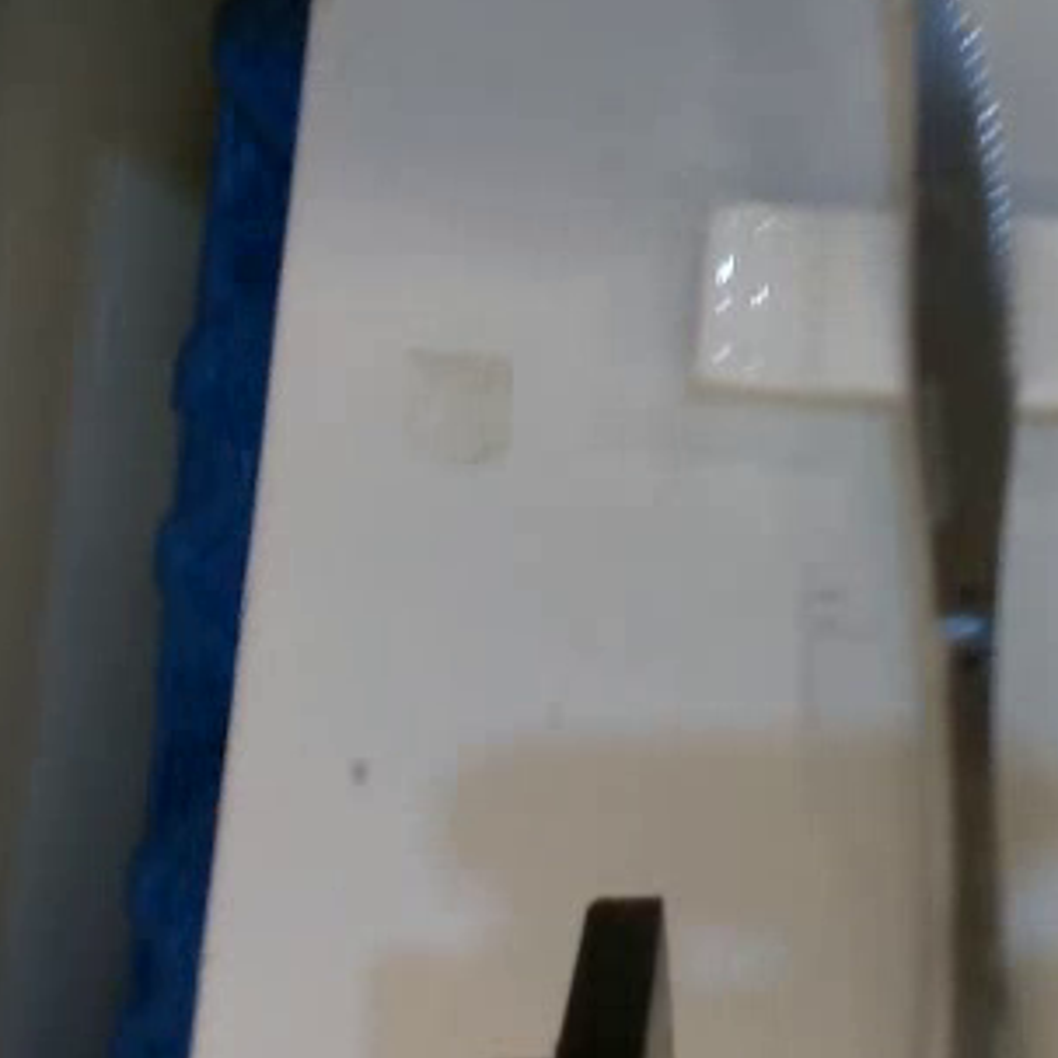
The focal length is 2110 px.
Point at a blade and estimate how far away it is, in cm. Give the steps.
Location: (958, 221)
Opposite edges: (909, 277), (1007, 277)
Span in pixels = 1007 - 909 = 98 px
Real span ≈ 1.6 cm
Depth = focal length × real span / span in pixels = 2110 × 1.6 / 98 = 34.4 cm
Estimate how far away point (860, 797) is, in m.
0.364
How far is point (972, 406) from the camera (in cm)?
34.3
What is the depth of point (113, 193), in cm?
69.5
